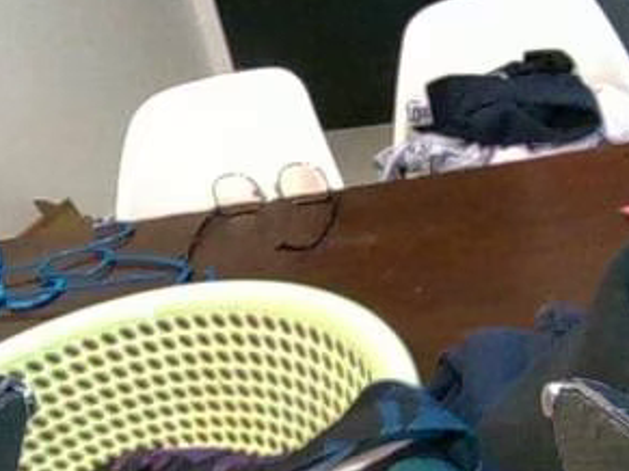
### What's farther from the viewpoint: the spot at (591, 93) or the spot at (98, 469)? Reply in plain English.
The spot at (591, 93) lies farther out.

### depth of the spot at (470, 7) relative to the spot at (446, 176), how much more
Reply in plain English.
Depth difference is 17.4 inches.

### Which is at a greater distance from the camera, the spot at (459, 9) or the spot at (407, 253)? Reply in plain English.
The spot at (459, 9) is more distant.

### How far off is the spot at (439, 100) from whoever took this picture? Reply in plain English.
43.6 inches from the camera.

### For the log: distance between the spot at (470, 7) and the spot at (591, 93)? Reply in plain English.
It comes to 10.5 inches.

